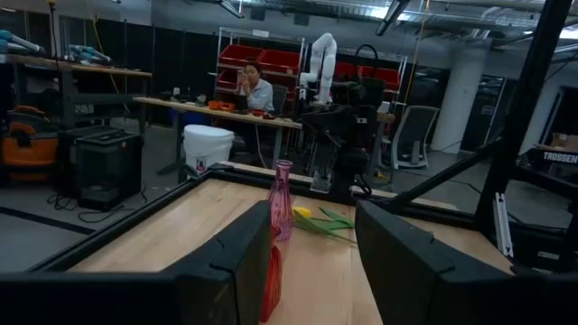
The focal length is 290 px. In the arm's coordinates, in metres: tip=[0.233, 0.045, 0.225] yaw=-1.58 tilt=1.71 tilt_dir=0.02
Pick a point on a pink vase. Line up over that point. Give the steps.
Pink vase: at (280, 197)
Going straight down, the gripper lands: below the image
Offset right in the image: about -0.014 m
Offset up in the image: about 0.420 m
Image right, in the arm's axes = (cos(yaw), sin(yaw)) = (cos(-1.58), sin(-1.58)) = (-0.009, -1.000)
Image up, in the arm's axes = (-sin(yaw), cos(yaw)) = (1.000, -0.009)
Move = offset right * image right + offset up * image up = -0.014 * (-0.009, -1.000) + 0.420 * (1.000, -0.009) = (0.420, 0.010) m
Goal = tip + move = (0.233, 0.045) + (0.420, 0.010) = (0.653, 0.055) m
Distance to move = sqrt(0.420^2 + 0.010^2) = 0.420 m
Already lined up (within 0.02 m)? 0.420 >= 0.02, so no
